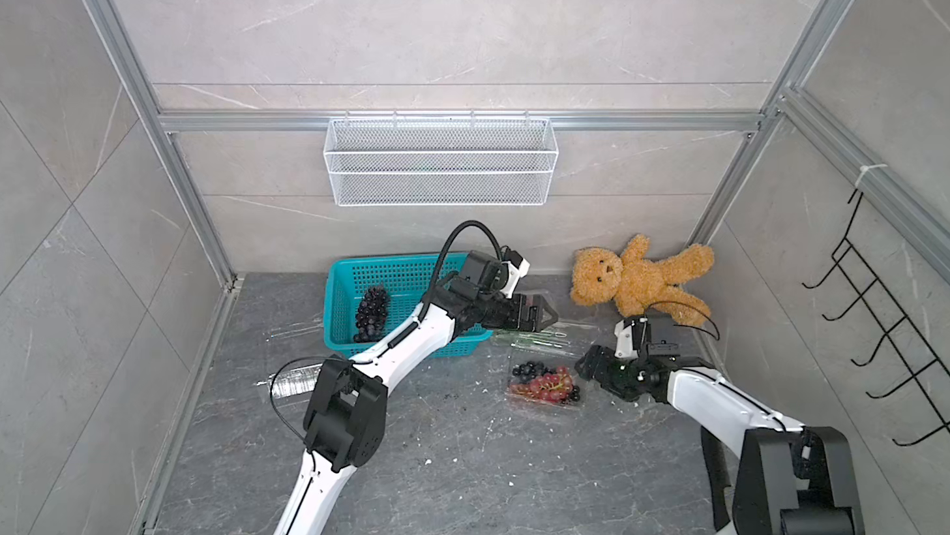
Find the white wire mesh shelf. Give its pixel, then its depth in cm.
(368, 168), 90.0 cm
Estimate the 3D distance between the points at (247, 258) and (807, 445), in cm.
116.4
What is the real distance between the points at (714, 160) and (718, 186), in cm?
7.2
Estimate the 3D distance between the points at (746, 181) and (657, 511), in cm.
71.9
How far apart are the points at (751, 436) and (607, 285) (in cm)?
67.3
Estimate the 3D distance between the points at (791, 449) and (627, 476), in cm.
43.6
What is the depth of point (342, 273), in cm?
112.1
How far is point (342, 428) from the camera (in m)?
0.609
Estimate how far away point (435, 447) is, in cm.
93.6
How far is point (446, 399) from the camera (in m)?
1.003
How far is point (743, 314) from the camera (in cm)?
105.1
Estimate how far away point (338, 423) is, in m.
0.613
